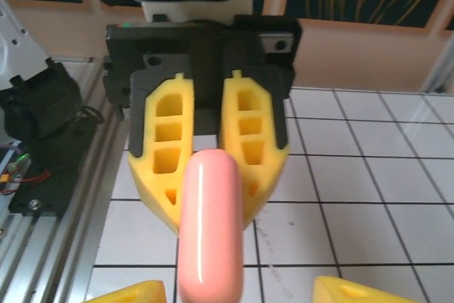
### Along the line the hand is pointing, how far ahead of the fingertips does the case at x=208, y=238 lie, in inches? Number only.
0.4

